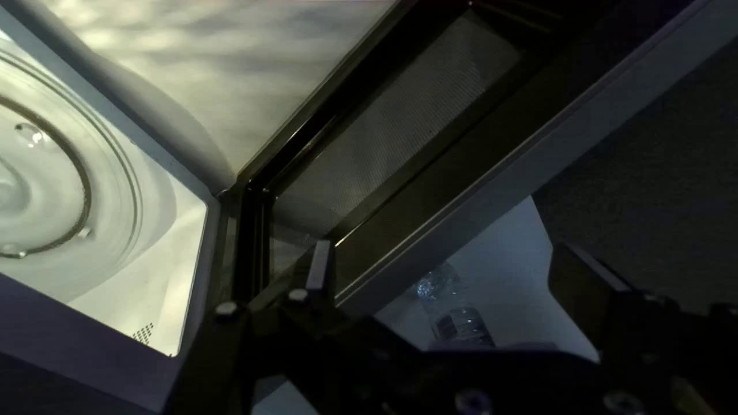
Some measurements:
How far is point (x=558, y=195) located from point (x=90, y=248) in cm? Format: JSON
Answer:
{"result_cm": 188.8}
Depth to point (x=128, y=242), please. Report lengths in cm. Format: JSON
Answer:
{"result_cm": 39.4}
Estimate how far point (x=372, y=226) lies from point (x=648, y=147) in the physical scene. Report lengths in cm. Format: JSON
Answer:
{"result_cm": 203.2}
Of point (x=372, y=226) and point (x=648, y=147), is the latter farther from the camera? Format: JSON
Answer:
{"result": true}
